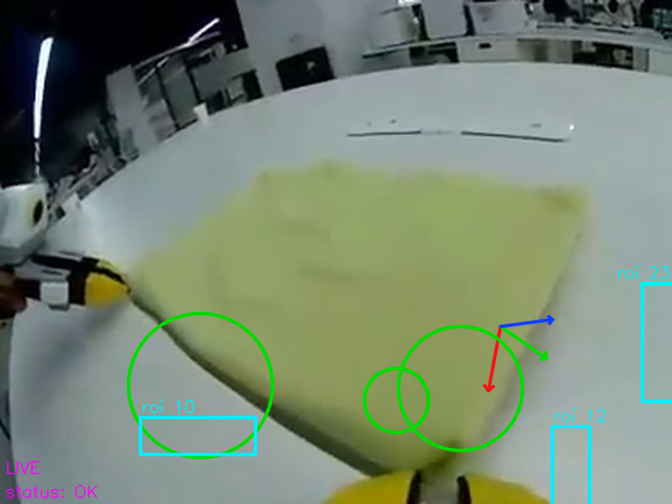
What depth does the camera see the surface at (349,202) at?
That's 30.1 centimeters.
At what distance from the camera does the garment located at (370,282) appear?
Looks like 20.9 centimeters.
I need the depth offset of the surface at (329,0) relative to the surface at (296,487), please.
Estimated 222.2 centimeters.
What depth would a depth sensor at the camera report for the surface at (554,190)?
Depth: 23.3 centimeters.
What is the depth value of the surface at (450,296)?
Close to 17.9 centimeters.
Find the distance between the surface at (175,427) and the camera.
It's 18.0 centimeters away.
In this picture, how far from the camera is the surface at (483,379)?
About 13.5 centimeters from the camera.
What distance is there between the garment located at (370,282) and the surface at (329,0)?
Just about 287.1 centimeters.
